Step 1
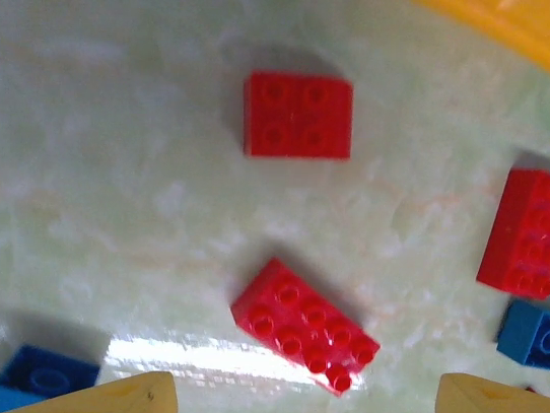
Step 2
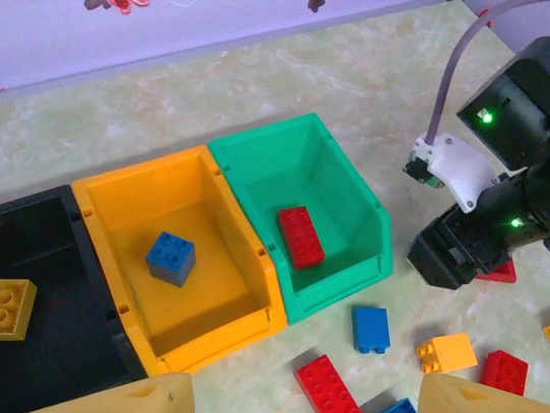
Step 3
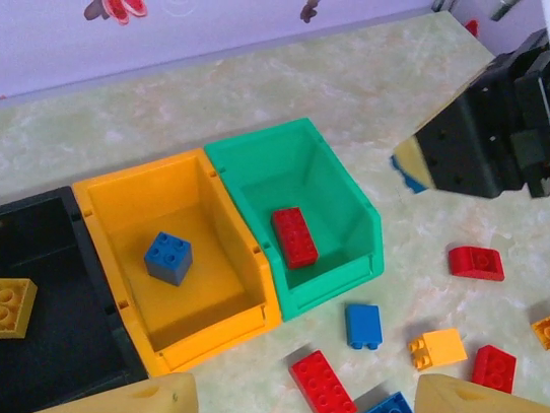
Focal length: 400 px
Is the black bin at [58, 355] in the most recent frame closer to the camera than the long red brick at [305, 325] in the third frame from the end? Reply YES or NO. NO
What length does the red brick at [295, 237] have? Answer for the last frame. roughly 2.6 inches
